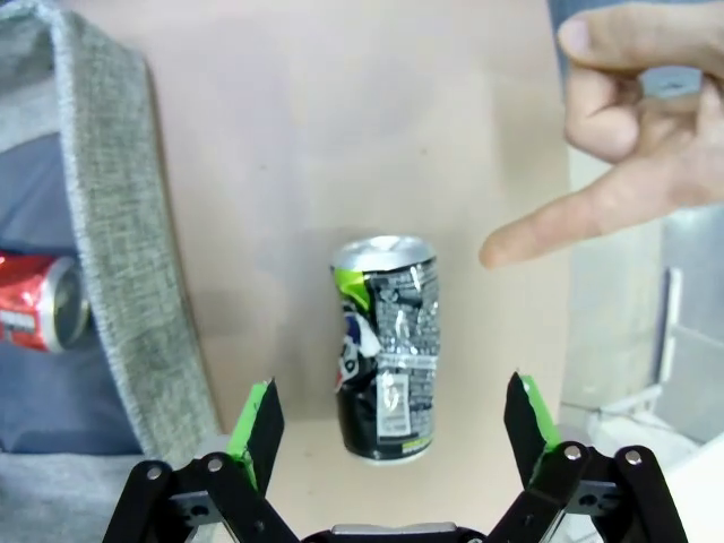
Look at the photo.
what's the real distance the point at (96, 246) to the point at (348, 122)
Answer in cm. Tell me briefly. Somewhere around 13.8 cm.
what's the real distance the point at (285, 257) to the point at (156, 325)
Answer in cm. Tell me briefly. Somewhere around 7.6 cm.
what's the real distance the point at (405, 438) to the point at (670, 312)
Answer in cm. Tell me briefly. Somewhere around 159.6 cm.
